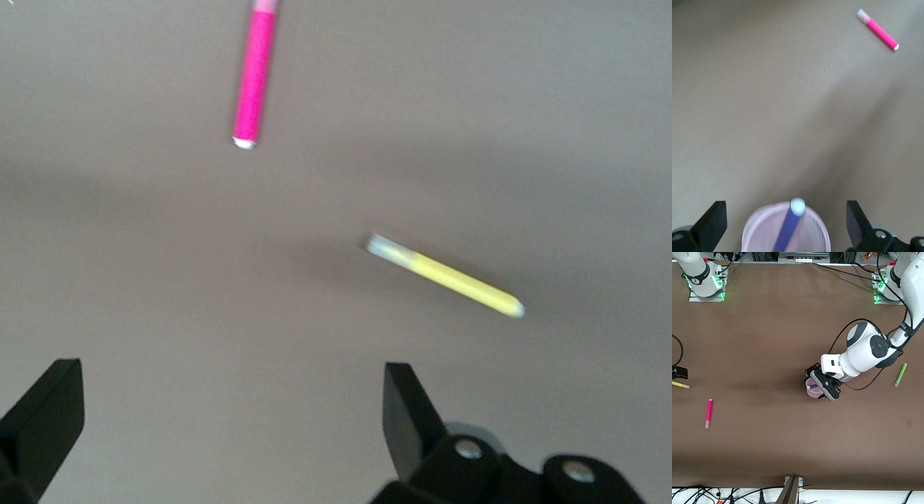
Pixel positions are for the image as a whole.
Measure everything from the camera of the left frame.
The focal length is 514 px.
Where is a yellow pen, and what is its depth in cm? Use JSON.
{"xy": [449, 277], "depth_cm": 40.4}
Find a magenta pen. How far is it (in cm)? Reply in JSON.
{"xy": [258, 55], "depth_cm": 36.6}
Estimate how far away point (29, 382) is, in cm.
46.7
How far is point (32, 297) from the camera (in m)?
0.441
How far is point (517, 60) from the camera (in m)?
0.362
